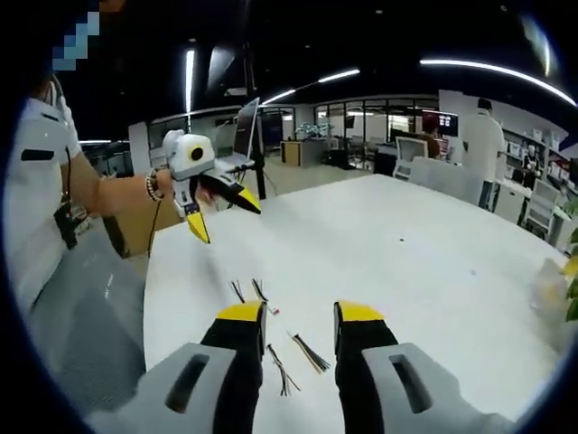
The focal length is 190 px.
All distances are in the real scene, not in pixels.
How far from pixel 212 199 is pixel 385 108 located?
18.881ft

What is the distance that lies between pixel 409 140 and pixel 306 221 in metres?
2.15

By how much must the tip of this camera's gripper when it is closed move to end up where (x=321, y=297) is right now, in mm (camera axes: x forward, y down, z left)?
(171, 74, -30)

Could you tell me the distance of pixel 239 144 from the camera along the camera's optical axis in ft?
2.53

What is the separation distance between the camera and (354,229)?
496 millimetres

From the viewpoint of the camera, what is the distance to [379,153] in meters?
4.14

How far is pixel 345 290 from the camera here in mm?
306

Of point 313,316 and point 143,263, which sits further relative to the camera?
point 143,263

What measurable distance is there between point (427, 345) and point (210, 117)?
6690 millimetres

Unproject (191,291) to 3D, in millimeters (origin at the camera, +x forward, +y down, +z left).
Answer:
(308, 138, 201)

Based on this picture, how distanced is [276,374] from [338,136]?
564.4 centimetres

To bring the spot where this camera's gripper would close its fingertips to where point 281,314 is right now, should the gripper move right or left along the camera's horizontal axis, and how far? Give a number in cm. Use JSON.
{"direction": "left", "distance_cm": 3.5}

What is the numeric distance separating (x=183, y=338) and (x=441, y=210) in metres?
0.85

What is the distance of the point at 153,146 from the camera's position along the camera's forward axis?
180.69 inches

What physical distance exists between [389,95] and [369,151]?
1.88 meters

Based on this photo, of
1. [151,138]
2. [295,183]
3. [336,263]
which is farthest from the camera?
[151,138]

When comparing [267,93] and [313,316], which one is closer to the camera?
[313,316]

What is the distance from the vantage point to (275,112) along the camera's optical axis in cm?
523.4

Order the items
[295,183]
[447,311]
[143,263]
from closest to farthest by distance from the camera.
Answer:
[447,311], [143,263], [295,183]

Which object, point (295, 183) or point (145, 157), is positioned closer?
point (295, 183)

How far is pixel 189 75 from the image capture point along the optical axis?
2.63 metres

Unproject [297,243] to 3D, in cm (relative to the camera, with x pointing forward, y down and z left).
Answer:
(45.1, 5.7, -0.2)

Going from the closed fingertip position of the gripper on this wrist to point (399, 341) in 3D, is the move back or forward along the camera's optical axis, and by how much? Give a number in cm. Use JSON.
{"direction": "forward", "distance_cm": 7.2}

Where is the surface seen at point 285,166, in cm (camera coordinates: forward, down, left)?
(521.8, -148.0, 30.1)

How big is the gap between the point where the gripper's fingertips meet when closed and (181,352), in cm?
9.5

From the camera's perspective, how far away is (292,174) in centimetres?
446.1

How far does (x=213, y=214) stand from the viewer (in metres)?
0.64
